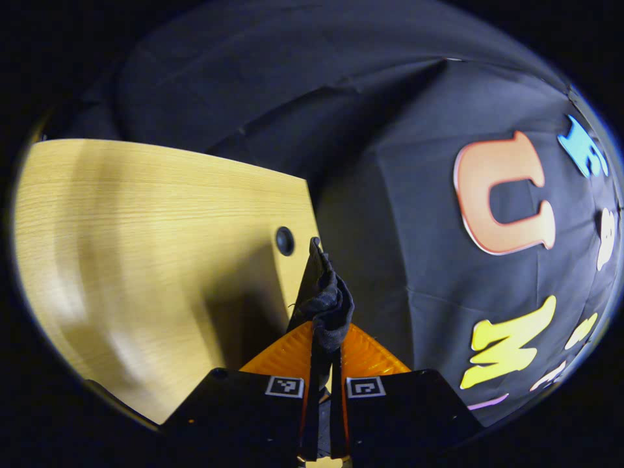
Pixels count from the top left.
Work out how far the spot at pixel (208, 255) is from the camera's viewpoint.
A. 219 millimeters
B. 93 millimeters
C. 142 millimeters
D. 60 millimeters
A. 219 millimeters
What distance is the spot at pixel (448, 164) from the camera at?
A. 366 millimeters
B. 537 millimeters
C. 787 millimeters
A. 366 millimeters
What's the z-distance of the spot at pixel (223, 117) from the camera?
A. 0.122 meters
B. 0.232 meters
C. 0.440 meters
C. 0.440 meters
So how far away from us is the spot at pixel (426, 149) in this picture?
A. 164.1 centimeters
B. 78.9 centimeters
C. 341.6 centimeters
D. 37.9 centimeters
D. 37.9 centimeters
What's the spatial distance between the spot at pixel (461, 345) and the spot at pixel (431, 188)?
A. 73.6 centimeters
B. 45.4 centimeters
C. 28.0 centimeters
B. 45.4 centimeters
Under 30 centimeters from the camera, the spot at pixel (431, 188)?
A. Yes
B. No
B. No
